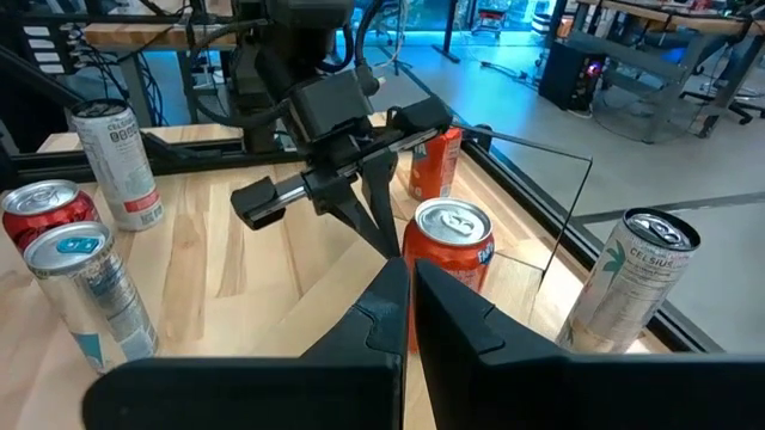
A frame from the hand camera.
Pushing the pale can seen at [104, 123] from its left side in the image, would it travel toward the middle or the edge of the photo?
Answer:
the middle
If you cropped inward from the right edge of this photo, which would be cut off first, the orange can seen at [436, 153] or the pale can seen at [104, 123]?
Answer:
the orange can
